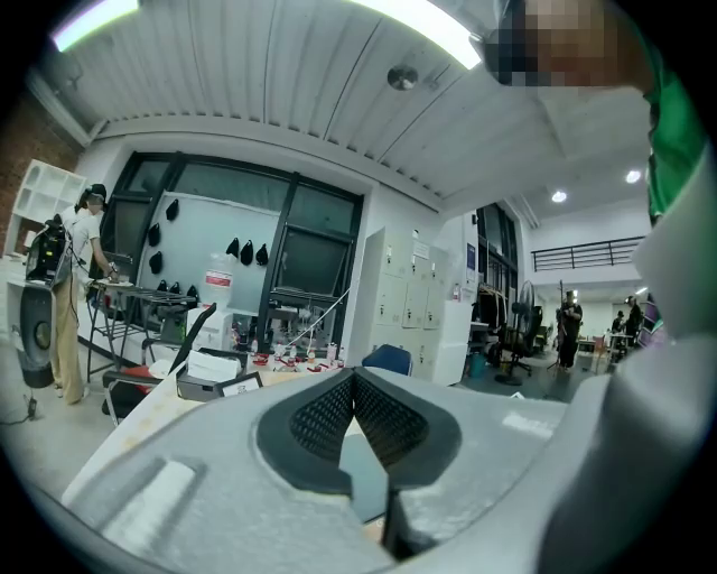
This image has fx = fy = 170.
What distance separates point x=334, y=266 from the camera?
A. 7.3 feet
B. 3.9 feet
A. 7.3 feet

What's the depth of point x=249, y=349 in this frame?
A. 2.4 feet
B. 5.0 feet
B. 5.0 feet

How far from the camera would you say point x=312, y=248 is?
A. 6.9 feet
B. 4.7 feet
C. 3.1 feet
A. 6.9 feet

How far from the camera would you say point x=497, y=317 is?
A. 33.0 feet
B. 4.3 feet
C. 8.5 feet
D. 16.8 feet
C. 8.5 feet

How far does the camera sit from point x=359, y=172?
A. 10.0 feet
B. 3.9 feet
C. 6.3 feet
C. 6.3 feet

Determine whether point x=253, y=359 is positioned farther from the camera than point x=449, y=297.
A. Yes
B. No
B. No

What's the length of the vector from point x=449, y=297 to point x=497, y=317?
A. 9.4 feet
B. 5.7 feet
B. 5.7 feet

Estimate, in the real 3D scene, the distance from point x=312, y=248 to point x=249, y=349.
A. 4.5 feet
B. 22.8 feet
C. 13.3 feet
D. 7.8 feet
A. 4.5 feet

